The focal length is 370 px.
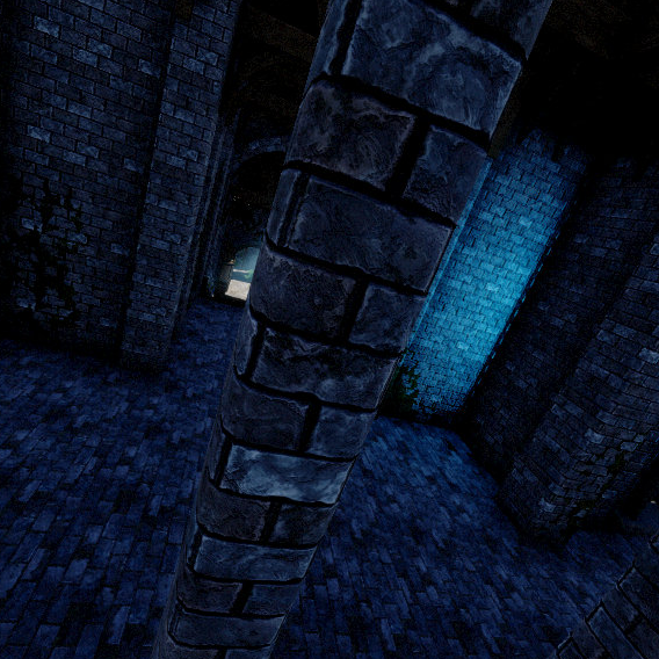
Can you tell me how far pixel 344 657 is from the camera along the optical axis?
13.0 ft

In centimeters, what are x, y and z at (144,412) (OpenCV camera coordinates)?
(-336, 151, 656)

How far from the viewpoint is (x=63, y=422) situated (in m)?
5.67

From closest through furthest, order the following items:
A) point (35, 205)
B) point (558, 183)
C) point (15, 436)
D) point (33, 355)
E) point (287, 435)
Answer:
point (287, 435) < point (15, 436) < point (35, 205) < point (33, 355) < point (558, 183)

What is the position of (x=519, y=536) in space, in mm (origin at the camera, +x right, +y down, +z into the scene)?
(3540, 3891, 6973)

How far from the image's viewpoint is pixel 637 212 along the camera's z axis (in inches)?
282

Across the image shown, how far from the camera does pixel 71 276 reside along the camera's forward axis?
7060 millimetres

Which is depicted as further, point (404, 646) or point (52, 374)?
point (52, 374)

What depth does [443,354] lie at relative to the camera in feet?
30.6

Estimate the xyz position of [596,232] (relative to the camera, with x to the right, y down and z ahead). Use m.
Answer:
(5.44, -1.96, 7.85)

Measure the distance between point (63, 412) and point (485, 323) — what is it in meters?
8.93

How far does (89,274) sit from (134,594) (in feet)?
18.8

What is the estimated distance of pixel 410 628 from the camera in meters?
4.55

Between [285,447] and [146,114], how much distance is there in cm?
728

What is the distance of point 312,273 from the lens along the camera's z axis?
1.00m

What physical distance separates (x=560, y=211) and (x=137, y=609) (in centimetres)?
1023

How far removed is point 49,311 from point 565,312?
34.7 ft

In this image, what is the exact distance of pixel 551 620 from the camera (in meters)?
5.43

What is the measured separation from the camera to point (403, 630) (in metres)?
4.49

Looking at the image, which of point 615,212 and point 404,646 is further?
point 615,212

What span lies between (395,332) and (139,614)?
4.43 m

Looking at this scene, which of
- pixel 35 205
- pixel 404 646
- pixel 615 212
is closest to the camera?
pixel 404 646

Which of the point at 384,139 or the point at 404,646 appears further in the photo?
the point at 404,646
